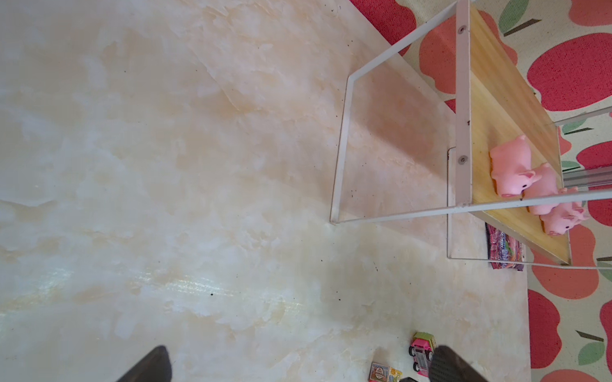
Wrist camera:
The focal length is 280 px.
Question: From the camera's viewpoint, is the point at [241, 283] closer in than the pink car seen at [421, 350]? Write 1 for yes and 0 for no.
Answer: 1

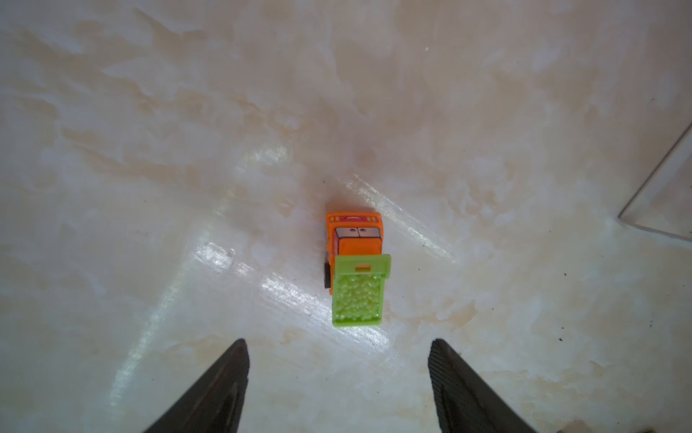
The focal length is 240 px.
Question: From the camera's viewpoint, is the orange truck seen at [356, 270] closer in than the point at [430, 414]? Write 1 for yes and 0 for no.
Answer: 1

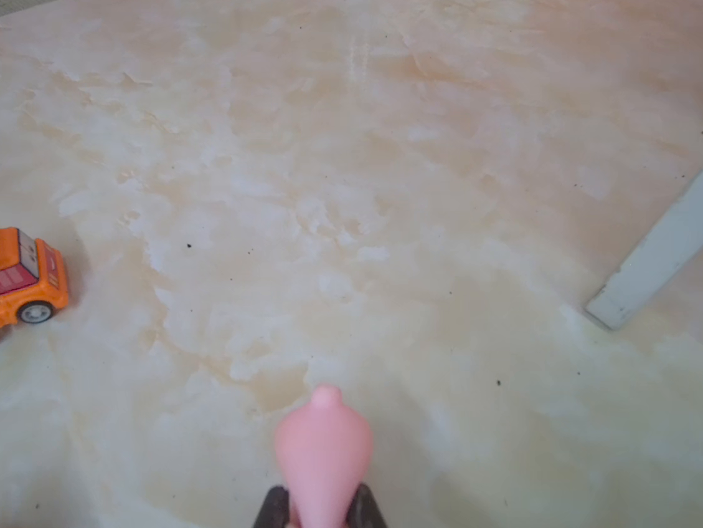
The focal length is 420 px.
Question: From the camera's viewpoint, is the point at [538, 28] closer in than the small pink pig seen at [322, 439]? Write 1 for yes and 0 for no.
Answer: 0

